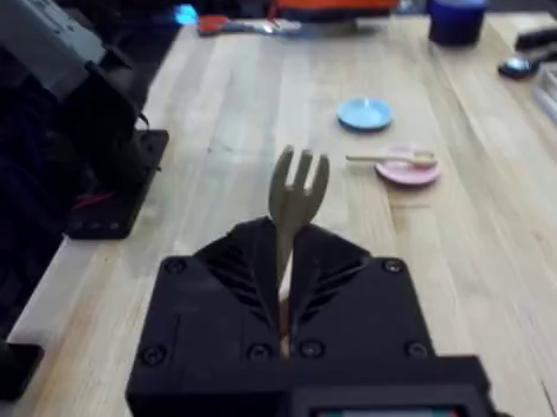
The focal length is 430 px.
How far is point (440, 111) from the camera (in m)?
0.635
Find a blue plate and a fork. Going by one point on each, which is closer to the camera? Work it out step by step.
Blue plate: pixel (364, 113), depth: about 62.7 cm
Fork: pixel (294, 200), depth: about 19.7 cm
Depths: 19.7 < 62.7
Closer: fork
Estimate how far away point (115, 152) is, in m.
0.470
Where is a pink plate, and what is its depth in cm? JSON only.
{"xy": [398, 172], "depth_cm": 52.3}
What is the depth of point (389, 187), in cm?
51.1
